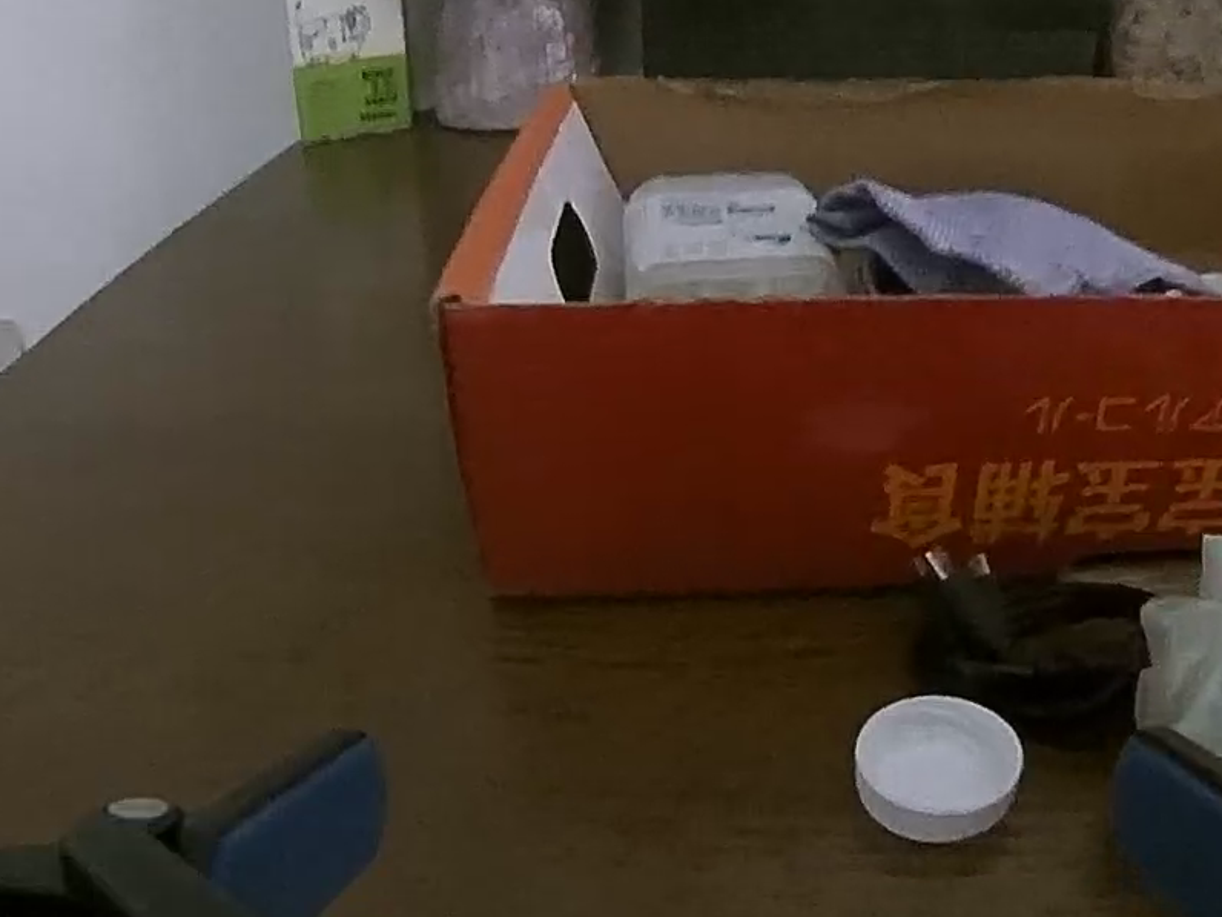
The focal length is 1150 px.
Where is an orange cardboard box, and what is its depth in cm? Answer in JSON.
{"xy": [1070, 450], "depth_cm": 23.7}
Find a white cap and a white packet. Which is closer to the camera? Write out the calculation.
White cap: pixel (940, 768), depth: about 19.8 cm
White packet: pixel (725, 235), depth: about 33.8 cm
Depths: 19.8 < 33.8
Answer: white cap
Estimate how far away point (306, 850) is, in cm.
11.5
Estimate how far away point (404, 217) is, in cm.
51.2
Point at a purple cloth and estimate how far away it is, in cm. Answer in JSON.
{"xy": [994, 243], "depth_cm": 31.4}
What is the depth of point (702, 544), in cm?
24.7
